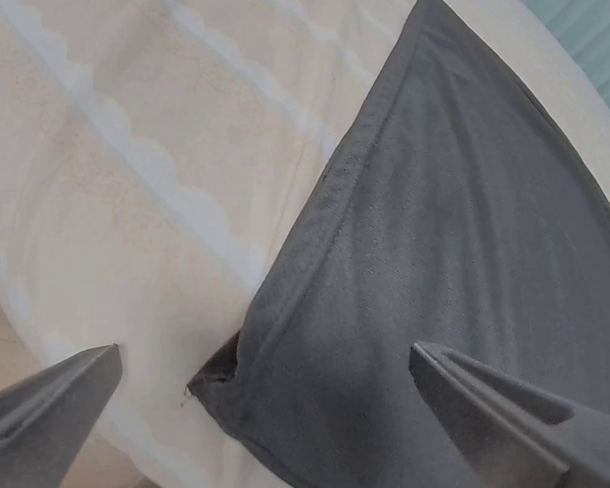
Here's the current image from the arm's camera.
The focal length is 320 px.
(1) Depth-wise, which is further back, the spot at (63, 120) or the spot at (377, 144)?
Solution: The spot at (377, 144).
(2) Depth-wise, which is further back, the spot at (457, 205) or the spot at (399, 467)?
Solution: The spot at (457, 205).
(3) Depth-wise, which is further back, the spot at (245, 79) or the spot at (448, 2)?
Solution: The spot at (448, 2).
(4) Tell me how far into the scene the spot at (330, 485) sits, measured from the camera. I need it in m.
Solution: 0.109 m.
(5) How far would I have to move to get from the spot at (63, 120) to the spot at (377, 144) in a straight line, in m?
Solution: 0.155 m.
